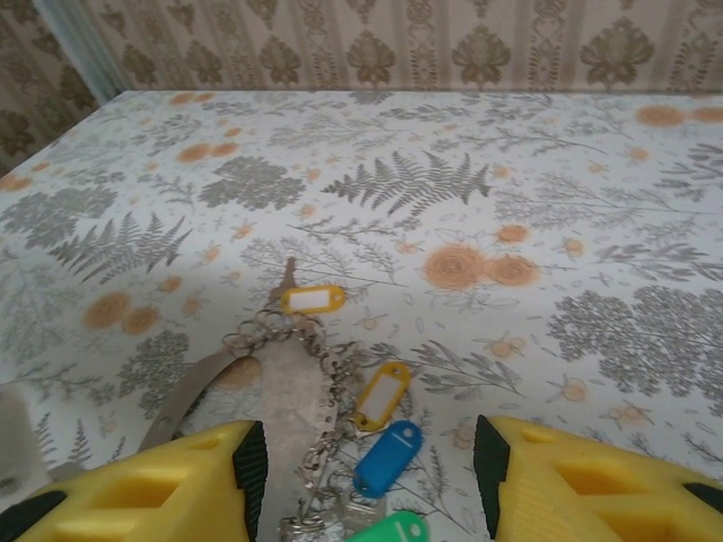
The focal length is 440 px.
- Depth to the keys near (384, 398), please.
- Close to 26.9 cm.
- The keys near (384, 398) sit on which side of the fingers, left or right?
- Right!
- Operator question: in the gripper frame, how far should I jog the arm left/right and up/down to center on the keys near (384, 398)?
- Go 1.2 cm right and 11.3 cm down.
